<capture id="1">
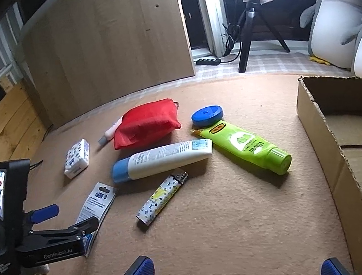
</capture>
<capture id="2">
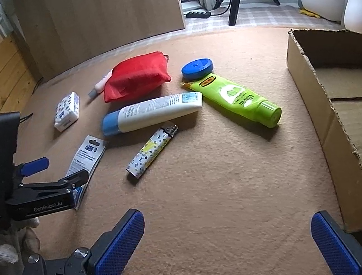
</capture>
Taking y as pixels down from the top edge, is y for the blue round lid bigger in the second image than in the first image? No
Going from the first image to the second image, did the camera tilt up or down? Down
